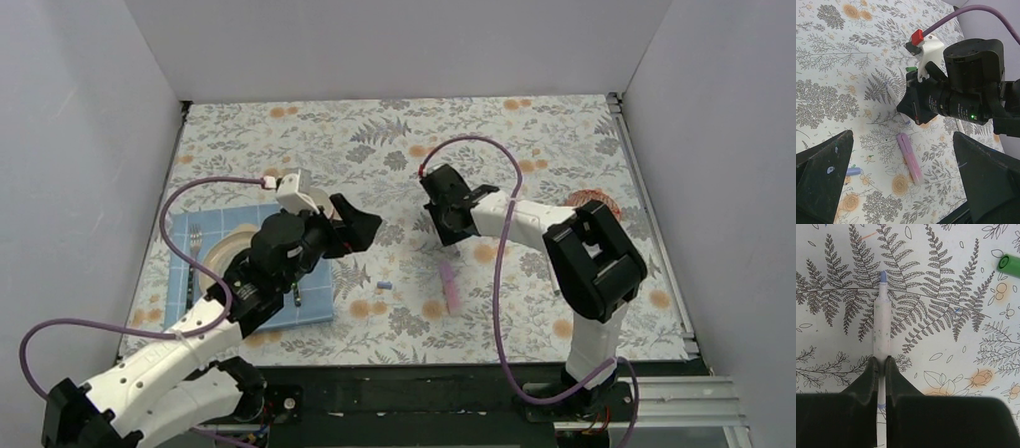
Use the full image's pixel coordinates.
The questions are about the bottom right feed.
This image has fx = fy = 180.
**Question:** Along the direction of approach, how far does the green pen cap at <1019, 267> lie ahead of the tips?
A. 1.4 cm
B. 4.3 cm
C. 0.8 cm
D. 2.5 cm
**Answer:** B

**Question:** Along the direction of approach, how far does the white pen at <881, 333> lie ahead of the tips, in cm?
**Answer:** 1.1 cm

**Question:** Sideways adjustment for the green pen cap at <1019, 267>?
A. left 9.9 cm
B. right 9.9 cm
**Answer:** B

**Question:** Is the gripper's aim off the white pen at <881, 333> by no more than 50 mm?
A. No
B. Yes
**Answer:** B

